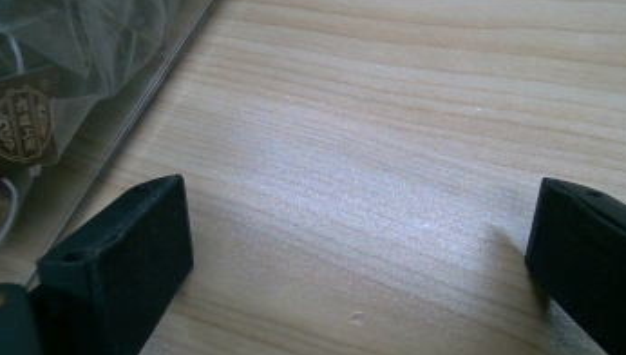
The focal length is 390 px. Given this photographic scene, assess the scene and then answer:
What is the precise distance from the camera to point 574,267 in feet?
0.240

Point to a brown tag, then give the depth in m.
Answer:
(20,133), 0.080 m

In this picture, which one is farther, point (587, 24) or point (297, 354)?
point (587, 24)

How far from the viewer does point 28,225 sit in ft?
0.354

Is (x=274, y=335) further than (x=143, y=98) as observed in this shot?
No

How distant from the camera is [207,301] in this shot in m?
0.096

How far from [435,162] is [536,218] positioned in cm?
3.2

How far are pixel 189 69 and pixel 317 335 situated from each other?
0.291 feet

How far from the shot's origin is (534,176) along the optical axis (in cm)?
10.6

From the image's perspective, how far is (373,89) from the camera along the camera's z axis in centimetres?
12.0

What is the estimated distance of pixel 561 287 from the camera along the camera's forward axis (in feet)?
0.251

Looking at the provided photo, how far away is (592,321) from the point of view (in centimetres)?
7.0

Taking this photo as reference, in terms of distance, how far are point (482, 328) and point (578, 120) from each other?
0.069 m

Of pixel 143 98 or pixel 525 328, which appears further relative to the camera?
pixel 143 98

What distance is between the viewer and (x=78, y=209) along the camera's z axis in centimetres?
11.0

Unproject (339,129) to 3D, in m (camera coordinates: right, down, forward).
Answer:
(0.008, -0.014, 0.115)

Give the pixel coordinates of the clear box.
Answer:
[160,66]

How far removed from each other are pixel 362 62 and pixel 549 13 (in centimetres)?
6.8

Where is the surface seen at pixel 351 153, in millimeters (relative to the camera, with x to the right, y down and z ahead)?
(11, -7, 111)
